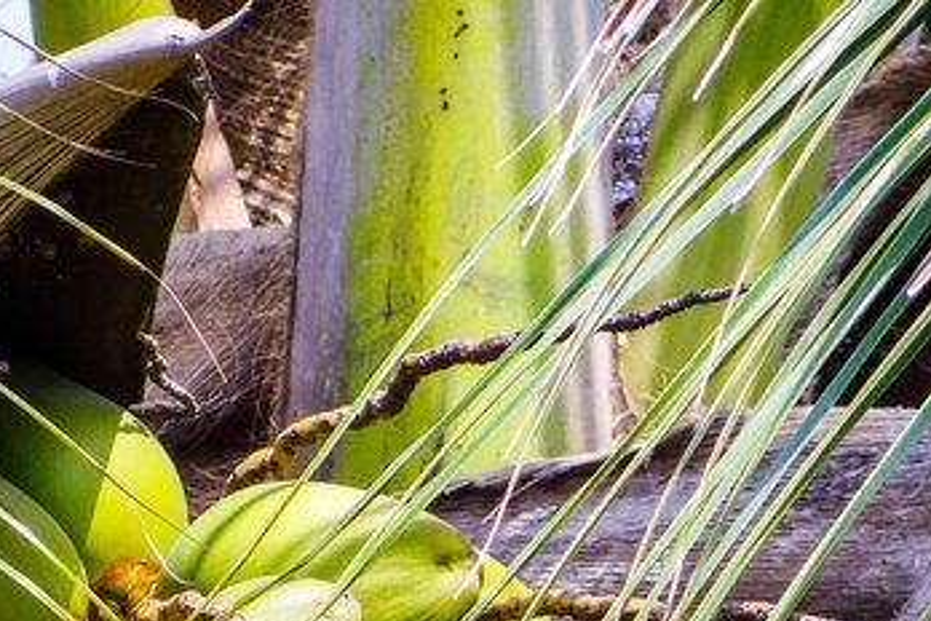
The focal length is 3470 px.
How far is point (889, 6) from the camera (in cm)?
190.9
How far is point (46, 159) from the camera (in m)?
2.340
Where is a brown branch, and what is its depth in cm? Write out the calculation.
Pixel: (426, 368)
Edges: (223, 491), (737, 287)
Apparent size = sqrt((737 - 223)^2 + (491 - 287)^2) = 553 px
Real size ≈ 37.7 cm
Depth = focal length * real size / apparent size = 3470 * 37.7 / 553 = 236.6 cm
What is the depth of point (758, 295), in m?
1.853
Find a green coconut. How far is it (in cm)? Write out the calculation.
Pixel: (333, 552)
Edges: (199, 517), (469, 608)
Apparent size = sqrt((469 - 199)^2 + (608 - 517)^2) = 285 px
Real size ≈ 19.7 cm
Depth = focal length * real size / apparent size = 3470 * 19.7 / 285 = 239.9 cm
